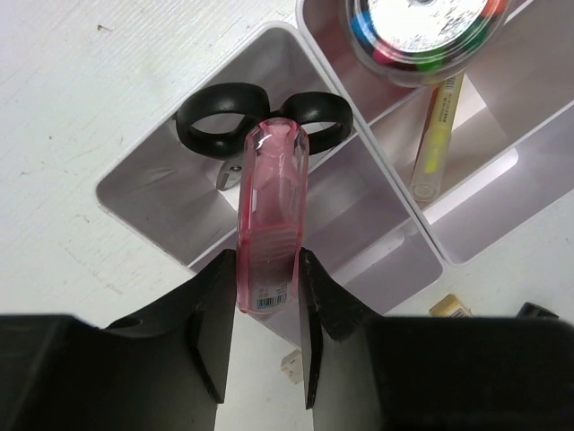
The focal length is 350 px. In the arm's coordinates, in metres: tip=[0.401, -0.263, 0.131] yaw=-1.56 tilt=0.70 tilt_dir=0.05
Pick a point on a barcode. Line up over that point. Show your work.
Barcode: pixel (265, 303)
Going straight down, the gripper lands at: (267, 258)
Error right in the image ~ 0.000 m
Error up in the image ~ -0.017 m
Image right, in the arm's axes = (cos(yaw), sin(yaw)) = (cos(-1.56), sin(-1.56)) = (0.011, -1.000)
Image up, in the arm's axes = (-sin(yaw), cos(yaw)) = (1.000, 0.011)
Move = error right * image right + error up * image up = 0.000 * (0.011, -1.000) + (-0.017) * (1.000, 0.011) = (-0.017, 0.000) m
Goal = tip + move = (0.401, -0.263) + (-0.017, 0.000) = (0.384, -0.263) m
Distance to move = sqrt((-0.017)**2 + 0.000**2) = 0.017 m
Lined up to begin with (within 0.02 m)? 0.017 < 0.02, so yes
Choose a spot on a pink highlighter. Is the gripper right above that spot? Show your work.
Pink highlighter: pixel (275, 162)
Going straight down, the gripper lands at: (267, 258)
Error right in the image ~ 0.004 m
Error up in the image ~ 0.040 m
Image right, in the arm's axes = (cos(yaw), sin(yaw)) = (cos(-1.56), sin(-1.56)) = (0.011, -1.000)
Image up, in the arm's axes = (-sin(yaw), cos(yaw)) = (1.000, 0.011)
Move = error right * image right + error up * image up = 0.004 * (0.011, -1.000) + 0.040 * (1.000, 0.011) = (0.040, -0.004) m
Goal = tip + move = (0.401, -0.263) + (0.040, -0.004) = (0.441, -0.267) m
Distance to move = sqrt(0.040**2 + (-0.004)**2) = 0.040 m
Lined up (within 0.02 m)? 0.040 >= 0.02, so no
